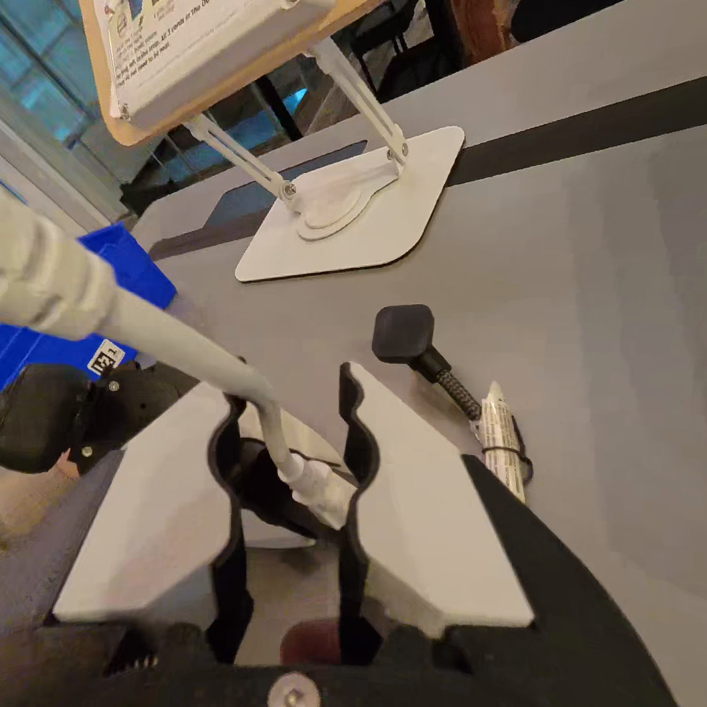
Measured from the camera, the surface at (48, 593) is 5.4 cm away.
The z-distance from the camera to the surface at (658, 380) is 22.5 cm.
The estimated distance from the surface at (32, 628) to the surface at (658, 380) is 25.7 cm.
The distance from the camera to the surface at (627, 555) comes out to 18.5 cm.
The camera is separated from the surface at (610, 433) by 21.9 cm.
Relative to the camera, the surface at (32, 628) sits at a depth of 4.9 cm.
